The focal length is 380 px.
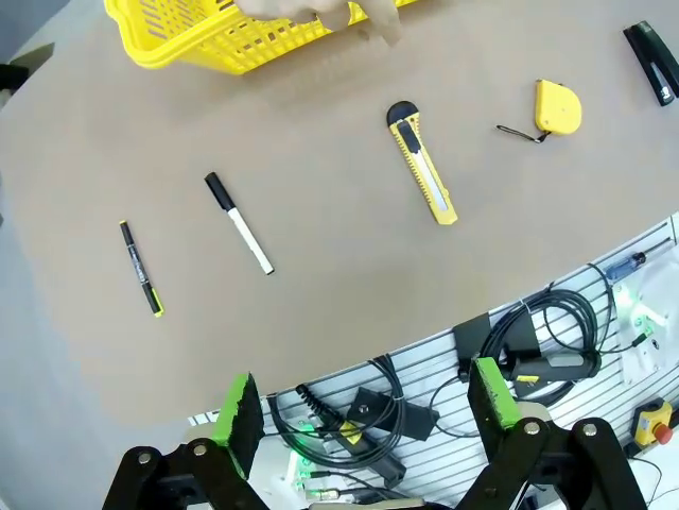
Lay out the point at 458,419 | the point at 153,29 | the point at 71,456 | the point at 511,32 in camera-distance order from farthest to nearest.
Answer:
the point at 71,456
the point at 458,419
the point at 511,32
the point at 153,29

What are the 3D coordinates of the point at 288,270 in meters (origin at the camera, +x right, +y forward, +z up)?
(-0.058, 0.446, -0.014)

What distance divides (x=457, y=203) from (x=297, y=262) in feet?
0.644

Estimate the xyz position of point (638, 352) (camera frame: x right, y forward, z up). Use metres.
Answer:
(0.561, 0.544, -0.175)

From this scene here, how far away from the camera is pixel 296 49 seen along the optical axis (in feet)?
1.311

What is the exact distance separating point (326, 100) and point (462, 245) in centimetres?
22.7

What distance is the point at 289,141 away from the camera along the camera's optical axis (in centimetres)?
42.0

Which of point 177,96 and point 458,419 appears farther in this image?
point 458,419

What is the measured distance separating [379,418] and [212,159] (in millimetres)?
472

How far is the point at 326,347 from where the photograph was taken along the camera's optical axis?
46.0 cm

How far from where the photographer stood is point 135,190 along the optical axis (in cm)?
44.5

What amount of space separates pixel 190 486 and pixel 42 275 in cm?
58.2

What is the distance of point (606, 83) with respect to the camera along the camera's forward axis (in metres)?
0.372

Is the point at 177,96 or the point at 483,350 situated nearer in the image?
the point at 177,96

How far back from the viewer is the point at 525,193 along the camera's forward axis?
16.09 inches

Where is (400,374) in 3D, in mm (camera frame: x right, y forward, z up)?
(104, 614, -193)

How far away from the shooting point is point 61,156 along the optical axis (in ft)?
1.462

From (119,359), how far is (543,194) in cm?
61.6

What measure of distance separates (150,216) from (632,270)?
770 mm

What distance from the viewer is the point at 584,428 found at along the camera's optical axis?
8.4 cm

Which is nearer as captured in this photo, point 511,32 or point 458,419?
point 511,32

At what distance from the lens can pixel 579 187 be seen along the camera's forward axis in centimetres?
40.1

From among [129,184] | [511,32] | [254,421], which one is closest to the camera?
[254,421]
